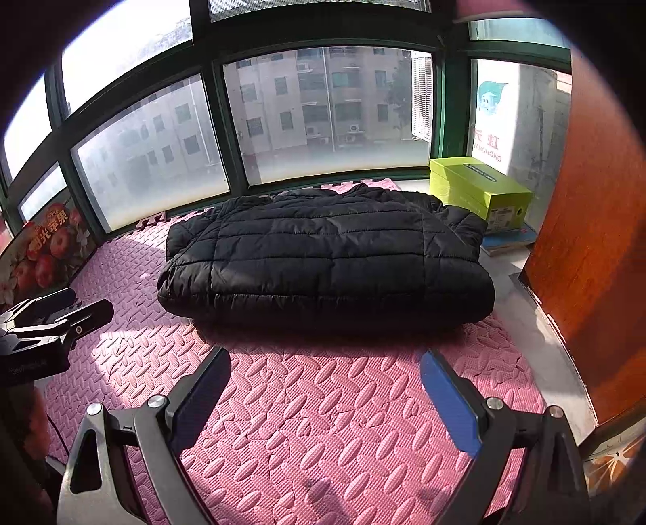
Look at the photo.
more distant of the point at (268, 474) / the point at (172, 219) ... the point at (172, 219)
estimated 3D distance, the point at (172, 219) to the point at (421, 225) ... 0.60 m
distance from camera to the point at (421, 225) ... 0.25 m
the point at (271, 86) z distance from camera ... 0.41 m
